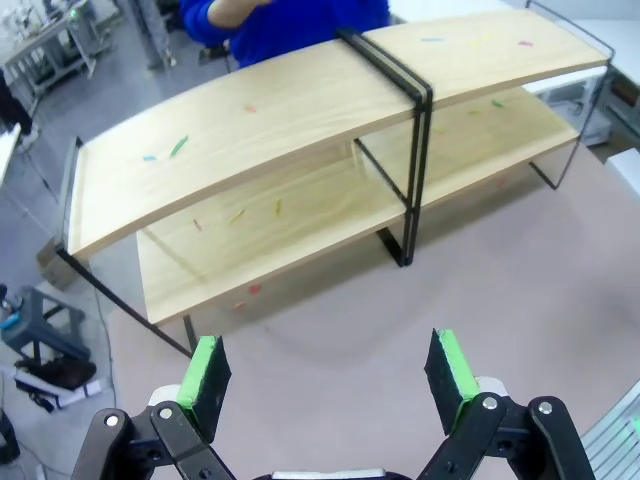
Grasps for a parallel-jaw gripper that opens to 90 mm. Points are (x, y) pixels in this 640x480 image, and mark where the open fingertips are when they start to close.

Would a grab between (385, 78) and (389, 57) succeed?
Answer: No

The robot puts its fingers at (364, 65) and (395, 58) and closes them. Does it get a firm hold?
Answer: Yes

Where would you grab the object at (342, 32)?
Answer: [[356, 67], [402, 56]]

